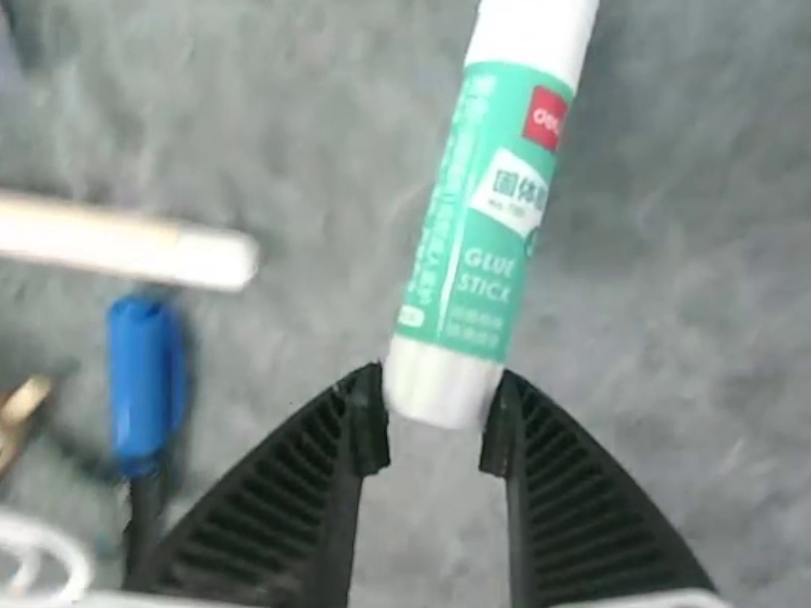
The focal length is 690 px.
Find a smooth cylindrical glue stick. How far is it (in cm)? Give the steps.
Pixel: (536, 13)
Opposite edges: (439, 168), (547, 197)
Size in the image = sqrt((547 - 439)^2 + (197 - 168)^2) = 112 px
True size ≈ 1.9 cm
Depth = focal length * true size / size in the image = 690 * 1.9 / 112 = 11.7 cm
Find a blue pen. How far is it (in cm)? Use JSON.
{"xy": [146, 351], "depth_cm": 16.0}
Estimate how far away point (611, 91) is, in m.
0.14
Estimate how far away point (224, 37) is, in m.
0.14
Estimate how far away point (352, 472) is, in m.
0.11
